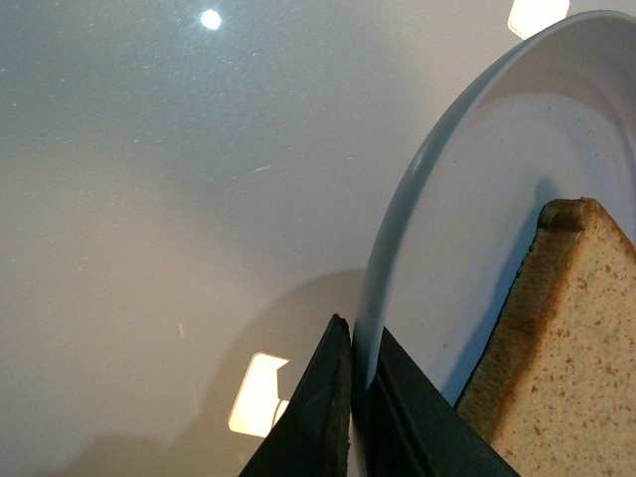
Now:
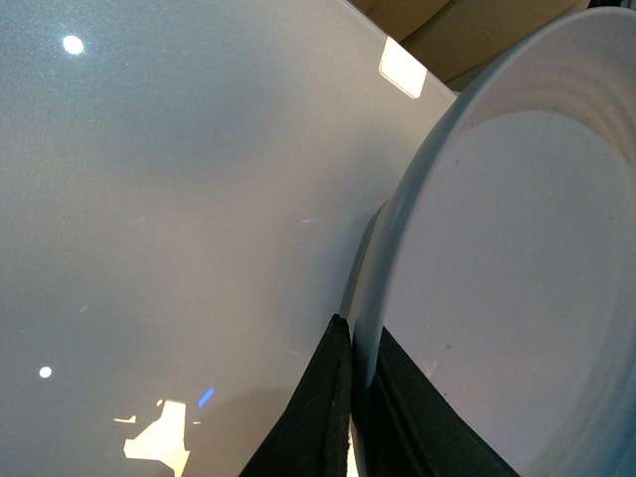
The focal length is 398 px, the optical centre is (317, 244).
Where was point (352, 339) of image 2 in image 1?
on the gripper
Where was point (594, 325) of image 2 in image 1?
out of view
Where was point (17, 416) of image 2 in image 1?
hidden
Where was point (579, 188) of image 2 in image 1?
out of view
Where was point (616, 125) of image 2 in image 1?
out of view
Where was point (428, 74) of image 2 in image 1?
out of view
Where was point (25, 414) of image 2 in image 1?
hidden
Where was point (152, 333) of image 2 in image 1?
hidden
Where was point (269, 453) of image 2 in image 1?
on the gripper
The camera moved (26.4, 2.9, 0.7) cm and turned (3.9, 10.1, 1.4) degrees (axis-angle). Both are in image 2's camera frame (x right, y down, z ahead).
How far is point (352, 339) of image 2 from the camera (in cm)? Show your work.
In image 1: it moves with the camera, so can't triangulate
Depth: about 8.7 cm
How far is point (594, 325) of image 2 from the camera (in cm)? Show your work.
In image 1: out of view, so can't triangulate
Depth: about 17.9 cm
